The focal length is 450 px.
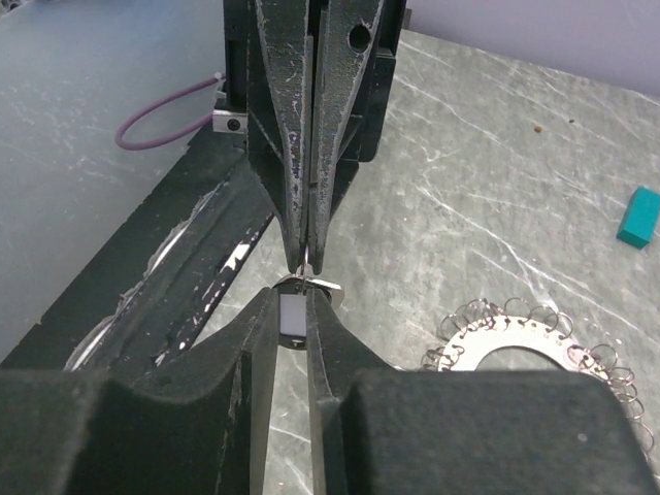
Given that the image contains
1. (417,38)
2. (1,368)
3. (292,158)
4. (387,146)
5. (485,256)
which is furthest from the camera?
(417,38)

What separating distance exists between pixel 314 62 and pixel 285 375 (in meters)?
0.252

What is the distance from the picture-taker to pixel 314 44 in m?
0.156

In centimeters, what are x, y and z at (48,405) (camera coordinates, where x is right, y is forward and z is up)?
(-2.0, 3.1, -1.1)

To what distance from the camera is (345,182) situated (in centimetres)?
19.9

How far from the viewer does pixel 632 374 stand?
14.35 inches

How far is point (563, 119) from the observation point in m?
0.569

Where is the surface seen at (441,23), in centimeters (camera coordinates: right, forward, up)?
(16.9, 68.3, 34.0)

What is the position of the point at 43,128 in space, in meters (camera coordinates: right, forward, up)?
(-0.317, 0.475, 0.132)

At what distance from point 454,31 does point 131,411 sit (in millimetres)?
760

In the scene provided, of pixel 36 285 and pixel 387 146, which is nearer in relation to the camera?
pixel 36 285

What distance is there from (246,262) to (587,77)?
580 mm

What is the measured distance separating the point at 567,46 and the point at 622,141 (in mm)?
183

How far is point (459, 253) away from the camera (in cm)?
43.1

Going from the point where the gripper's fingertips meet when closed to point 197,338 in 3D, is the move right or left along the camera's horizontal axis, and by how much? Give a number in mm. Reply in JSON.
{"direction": "left", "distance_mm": 93}

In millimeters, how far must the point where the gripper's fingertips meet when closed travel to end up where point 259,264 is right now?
259

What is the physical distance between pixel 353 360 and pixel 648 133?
0.635m

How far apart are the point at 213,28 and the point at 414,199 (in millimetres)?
391

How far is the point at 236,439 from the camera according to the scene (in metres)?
0.070

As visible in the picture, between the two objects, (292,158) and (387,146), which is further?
(387,146)

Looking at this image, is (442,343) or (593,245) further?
(593,245)

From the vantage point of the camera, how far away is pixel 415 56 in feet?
2.059

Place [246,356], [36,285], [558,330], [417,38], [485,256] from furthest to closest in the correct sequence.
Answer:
1. [417,38]
2. [485,256]
3. [558,330]
4. [36,285]
5. [246,356]

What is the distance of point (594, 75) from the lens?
0.659 metres

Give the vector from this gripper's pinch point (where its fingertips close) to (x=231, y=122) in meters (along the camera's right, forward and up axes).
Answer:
(-0.033, 0.059, 0.077)

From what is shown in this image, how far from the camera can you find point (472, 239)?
0.441 meters

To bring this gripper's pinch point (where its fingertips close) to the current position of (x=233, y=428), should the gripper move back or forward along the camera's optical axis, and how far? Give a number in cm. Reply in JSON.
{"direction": "back", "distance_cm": 8.0}
